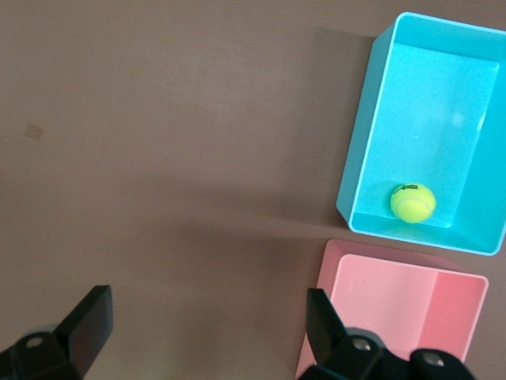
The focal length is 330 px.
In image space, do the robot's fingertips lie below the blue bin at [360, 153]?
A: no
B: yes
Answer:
B
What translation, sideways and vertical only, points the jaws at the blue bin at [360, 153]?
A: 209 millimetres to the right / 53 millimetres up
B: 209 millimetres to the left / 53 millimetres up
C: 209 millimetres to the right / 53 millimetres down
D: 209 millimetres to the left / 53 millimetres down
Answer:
A
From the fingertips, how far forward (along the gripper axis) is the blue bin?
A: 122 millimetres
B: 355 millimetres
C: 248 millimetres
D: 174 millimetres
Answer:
B
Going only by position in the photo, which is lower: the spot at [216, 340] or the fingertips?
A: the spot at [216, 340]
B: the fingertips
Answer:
A
